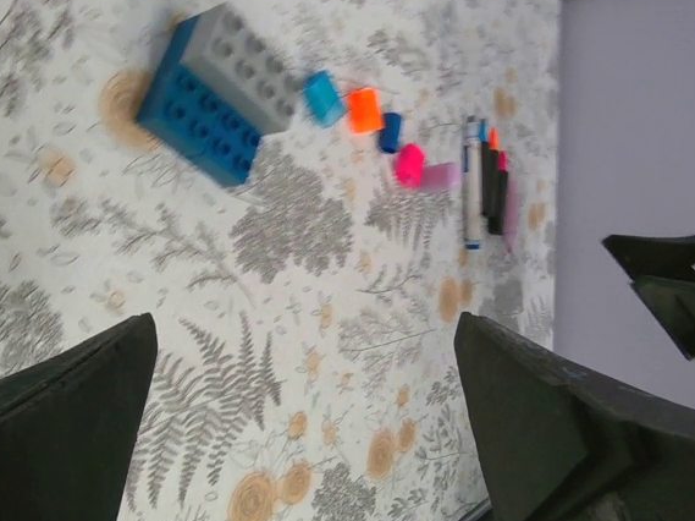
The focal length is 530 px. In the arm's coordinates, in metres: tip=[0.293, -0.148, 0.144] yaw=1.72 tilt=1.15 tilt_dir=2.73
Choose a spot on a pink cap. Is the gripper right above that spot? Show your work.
Pink cap: at (411, 157)
Going straight down, the gripper lands at: (77, 302)
Error right in the picture ≈ 0.281 m
Error up in the picture ≈ 0.111 m
Picture right, in the arm's axes = (cos(yaw), sin(yaw)) = (cos(1.72), sin(1.72)) = (-0.149, 0.989)
Picture up, in the arm's axes = (-sin(yaw), cos(yaw)) = (-0.989, -0.149)
Move = error right × picture right + error up × picture up = 0.281 × (-0.149, 0.989) + 0.111 × (-0.989, -0.149) = (-0.152, 0.261) m
Goal = tip + move = (0.293, -0.148) + (-0.152, 0.261) = (0.141, 0.113) m
Length of the move = √((-0.152)² + 0.261²) = 0.302 m
Lined up (within 0.02 m)? 0.302 ≥ 0.02, so no
